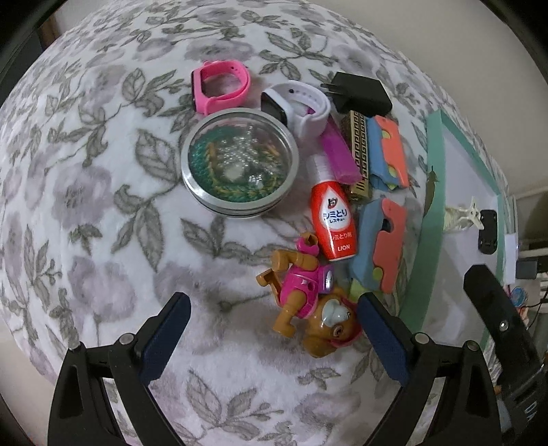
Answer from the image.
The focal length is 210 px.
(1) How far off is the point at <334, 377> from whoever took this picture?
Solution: I'd estimate 13.8 cm.
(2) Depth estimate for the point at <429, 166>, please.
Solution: Roughly 18.1 cm from the viewpoint.
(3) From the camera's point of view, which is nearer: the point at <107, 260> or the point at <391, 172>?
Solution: It's the point at <107, 260>.
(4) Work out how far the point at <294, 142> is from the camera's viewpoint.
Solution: Maybe 11.8 cm.
